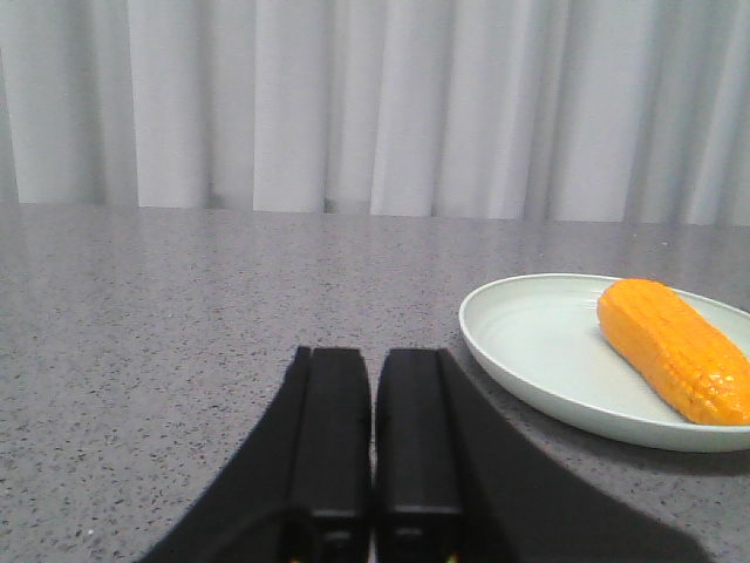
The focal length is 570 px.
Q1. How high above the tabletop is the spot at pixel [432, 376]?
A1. Its height is 11.6 cm.

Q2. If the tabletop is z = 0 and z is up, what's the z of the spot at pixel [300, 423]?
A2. Its height is 11.6 cm.

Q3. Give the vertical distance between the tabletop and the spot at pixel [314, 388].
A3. It's 11.6 cm up.

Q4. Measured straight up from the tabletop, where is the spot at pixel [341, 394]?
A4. It's 11.6 cm up.

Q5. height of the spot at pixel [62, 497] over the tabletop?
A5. Its height is 0.0 cm.

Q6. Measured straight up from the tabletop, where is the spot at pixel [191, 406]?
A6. Its height is 0.0 cm.

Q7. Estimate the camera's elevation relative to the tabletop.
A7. It's 16.7 cm up.

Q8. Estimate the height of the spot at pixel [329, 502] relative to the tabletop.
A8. It's 11.5 cm up.

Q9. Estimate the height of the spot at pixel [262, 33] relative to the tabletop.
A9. It's 20.7 cm up.

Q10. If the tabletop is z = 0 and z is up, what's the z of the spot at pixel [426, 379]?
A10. It's 11.6 cm up.

